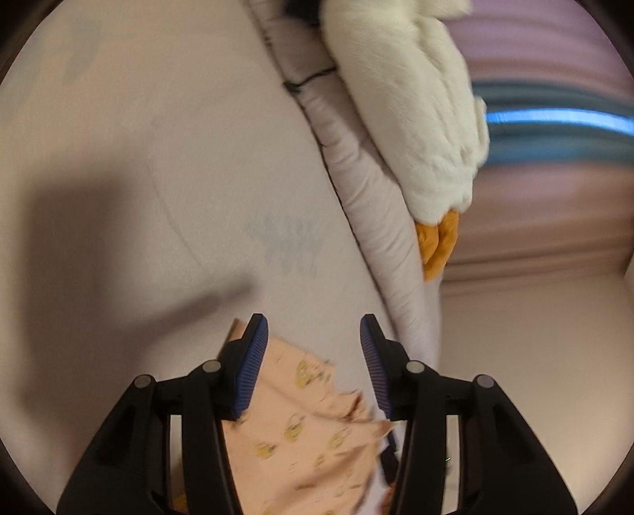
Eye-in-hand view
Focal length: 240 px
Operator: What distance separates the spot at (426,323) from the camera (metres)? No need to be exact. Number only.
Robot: 0.54
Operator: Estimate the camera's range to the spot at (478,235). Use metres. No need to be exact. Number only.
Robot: 1.17
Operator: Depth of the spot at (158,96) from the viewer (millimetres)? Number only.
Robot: 115
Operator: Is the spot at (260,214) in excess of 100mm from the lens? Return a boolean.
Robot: true
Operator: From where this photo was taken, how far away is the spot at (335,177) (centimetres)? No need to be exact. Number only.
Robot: 33
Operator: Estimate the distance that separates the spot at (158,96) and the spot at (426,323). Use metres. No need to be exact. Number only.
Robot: 0.64
